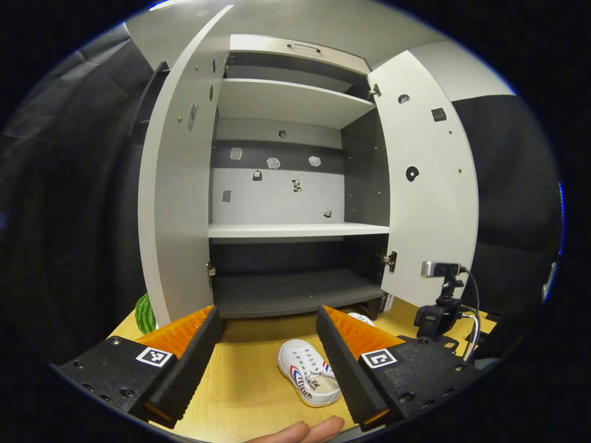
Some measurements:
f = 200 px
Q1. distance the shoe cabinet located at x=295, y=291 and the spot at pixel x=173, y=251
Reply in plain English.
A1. Just about 39.0cm.

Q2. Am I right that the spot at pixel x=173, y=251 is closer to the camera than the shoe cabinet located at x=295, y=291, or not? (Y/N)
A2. Y

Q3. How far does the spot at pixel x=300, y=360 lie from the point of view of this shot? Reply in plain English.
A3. The camera is 28.4cm from the spot at pixel x=300, y=360.

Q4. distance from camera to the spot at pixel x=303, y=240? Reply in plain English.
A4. Depth: 66.4cm.

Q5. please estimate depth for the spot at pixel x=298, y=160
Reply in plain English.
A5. The depth is 64.4cm.

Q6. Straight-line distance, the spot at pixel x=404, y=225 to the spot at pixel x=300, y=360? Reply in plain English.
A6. Looks like 40.7cm.

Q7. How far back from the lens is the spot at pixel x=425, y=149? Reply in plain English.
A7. Roughly 35.3cm.

